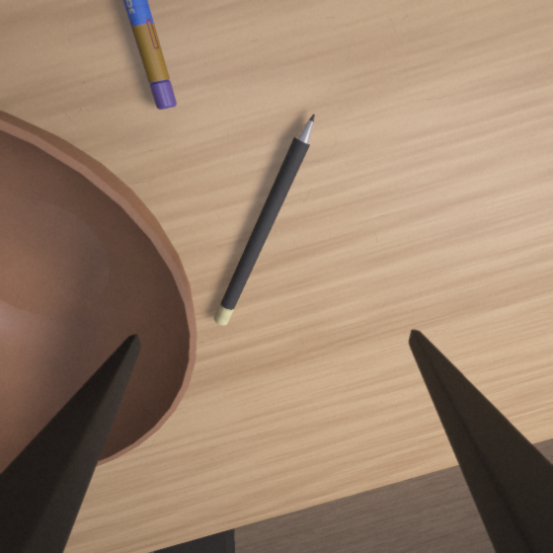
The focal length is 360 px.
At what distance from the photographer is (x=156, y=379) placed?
199 millimetres

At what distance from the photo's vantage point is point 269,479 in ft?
1.106

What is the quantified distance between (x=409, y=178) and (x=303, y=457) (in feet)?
0.837

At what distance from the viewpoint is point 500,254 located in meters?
0.250

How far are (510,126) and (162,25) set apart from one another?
0.193 metres

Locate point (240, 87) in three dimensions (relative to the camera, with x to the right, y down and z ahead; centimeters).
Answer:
(-1.8, -9.4, 18.0)

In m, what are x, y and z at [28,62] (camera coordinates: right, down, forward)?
(-0.112, -0.097, 0.164)

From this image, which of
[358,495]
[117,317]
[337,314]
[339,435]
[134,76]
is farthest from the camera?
[358,495]

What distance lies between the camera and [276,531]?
1556 mm

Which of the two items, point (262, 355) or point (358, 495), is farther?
point (358, 495)

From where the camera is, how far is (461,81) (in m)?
0.193

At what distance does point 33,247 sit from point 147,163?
8.0 centimetres

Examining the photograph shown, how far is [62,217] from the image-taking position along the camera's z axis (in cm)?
19.5

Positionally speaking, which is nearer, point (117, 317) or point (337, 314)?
point (117, 317)

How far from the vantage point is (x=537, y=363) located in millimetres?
310

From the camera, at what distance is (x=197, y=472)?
318 millimetres
